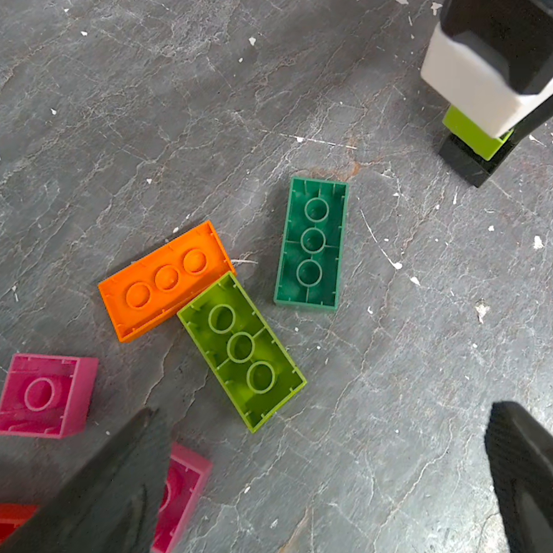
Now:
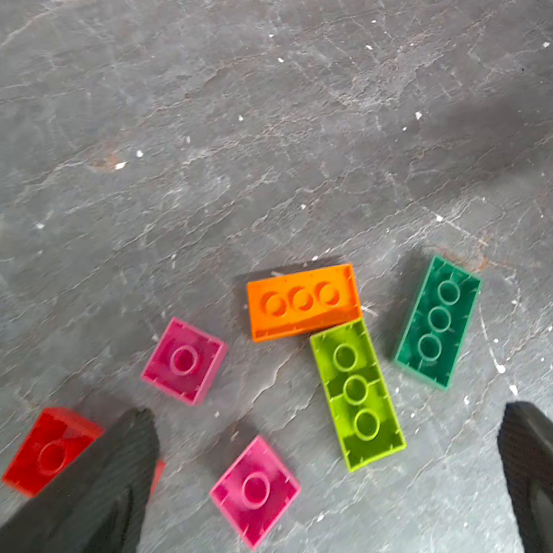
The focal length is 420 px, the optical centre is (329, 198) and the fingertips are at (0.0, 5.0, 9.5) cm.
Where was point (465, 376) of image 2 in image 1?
[363, 287]
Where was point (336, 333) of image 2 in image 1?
[206, 298]
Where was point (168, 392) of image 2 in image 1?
[32, 435]
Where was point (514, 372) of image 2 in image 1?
[412, 264]
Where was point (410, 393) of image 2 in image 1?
[310, 327]
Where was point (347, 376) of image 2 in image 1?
[228, 337]
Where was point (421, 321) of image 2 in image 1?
[296, 249]
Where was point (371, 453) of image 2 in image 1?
[272, 404]
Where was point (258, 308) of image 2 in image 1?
[121, 304]
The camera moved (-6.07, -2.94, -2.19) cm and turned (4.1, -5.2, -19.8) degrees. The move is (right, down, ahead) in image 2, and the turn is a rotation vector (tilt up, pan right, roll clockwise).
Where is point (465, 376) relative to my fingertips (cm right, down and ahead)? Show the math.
Match in image 1: (363, 287)
Lens distortion: small
Corrected for the turn = (363, 287) rotated by (-4.1, 5.2, 19.8) degrees = (364, 332)
Parallax in x = 364 - 465 = -101 px
Pixels from centre = 364 - 329 = 35 px
Depth = (focal length * move right - pixels from centre * move ahead) / parallax = (420 * (-6.07) - 35 * (-2.19)) / (-101) = (-2549.4 - (-76.65)) / (-101) = -2472.75 / (-101) = 24.5 cm
Right of the camera ≈ 8.0 cm
Down from the camera ≈ 9.8 cm
Offset = (right, down, depth) - fingertips = (8.0, 9.8, 24.5) - (0.0, 5.0, 9.5) = (8.0, 4.8, 15.0) cm
Between the fingers? no
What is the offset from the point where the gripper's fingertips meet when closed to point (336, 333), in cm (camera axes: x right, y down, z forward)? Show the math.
Match in image 1: (206, 298)
Lens distortion: small
Corrected for the turn = (206, 298) rotated by (-4.1, 5.2, 19.8) degrees = (213, 286)
Parallax in x = 213 - 336 = -123 px
Pixels from centre = 213 - 329 = -116 px
Depth = (focal length * move right - pixels from centre * move ahead) / parallax = (420 * (-6.07) - (-116) * (-2.19)) / (-123) = (-2549.4 - 254.04) / (-123) = -2803.44 / (-123) = 22.8 cm
Right of the camera ≈ 0.3 cm
Down from the camera ≈ 6.9 cm
Offset = (right, down, depth) - fingertips = (0.3, 6.9, 22.8) - (0.0, 5.0, 9.5) = (0.3, 1.9, 13.3) cm
Between the fingers? no
